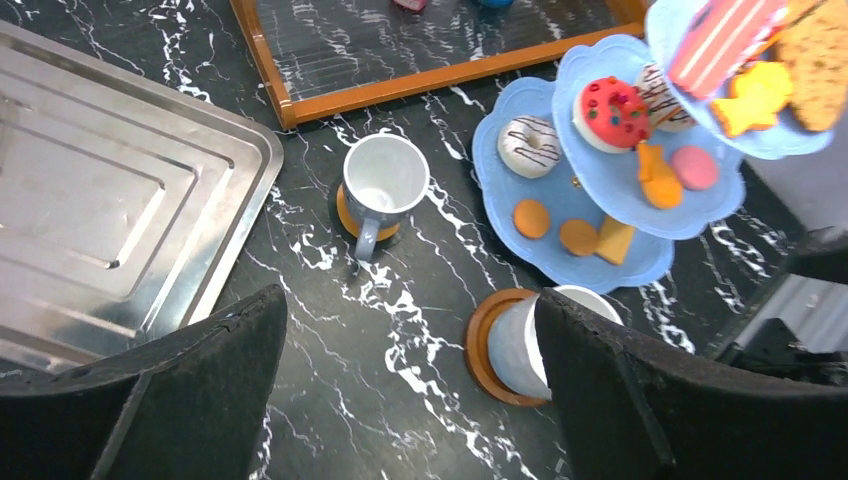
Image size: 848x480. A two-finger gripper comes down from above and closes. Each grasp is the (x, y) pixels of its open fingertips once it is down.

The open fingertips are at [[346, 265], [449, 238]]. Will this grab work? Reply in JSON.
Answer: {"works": false, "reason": "slips"}

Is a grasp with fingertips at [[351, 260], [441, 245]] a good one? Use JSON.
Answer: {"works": false, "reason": "slips"}

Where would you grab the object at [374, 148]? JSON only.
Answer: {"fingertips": [[332, 210], [433, 190]]}

